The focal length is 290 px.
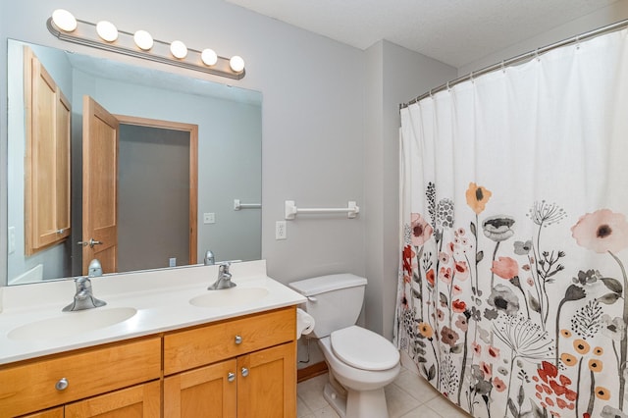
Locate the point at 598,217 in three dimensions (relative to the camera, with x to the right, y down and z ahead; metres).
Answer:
(1.19, 0.04, 1.23)

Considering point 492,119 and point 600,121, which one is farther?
point 492,119

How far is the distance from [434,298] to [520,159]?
978mm

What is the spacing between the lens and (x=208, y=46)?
1.67 m

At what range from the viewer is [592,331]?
4.09 feet

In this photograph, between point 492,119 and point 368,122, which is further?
point 368,122

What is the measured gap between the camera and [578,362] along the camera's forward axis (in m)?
1.28

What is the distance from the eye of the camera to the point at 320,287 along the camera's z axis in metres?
1.83

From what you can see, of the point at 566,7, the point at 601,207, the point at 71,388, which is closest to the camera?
the point at 71,388

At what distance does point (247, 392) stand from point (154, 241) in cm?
89

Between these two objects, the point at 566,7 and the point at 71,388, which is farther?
the point at 566,7

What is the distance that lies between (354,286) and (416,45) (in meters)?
1.83

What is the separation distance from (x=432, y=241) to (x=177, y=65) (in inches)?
72.8

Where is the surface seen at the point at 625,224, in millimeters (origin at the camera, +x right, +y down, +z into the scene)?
(1241, 61, 1162)

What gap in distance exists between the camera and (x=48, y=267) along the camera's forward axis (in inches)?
51.7

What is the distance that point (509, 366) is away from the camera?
1505 millimetres

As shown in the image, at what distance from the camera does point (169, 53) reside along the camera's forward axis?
5.13 ft

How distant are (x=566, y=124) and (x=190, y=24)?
1954 mm

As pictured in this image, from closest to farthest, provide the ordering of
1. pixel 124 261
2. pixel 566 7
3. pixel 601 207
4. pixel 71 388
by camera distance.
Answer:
1. pixel 71 388
2. pixel 601 207
3. pixel 124 261
4. pixel 566 7

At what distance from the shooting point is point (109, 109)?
1.45m

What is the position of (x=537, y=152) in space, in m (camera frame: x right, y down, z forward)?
(1.08, -0.27, 1.41)

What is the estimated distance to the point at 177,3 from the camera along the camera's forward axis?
1.58 meters

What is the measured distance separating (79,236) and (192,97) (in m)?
0.91
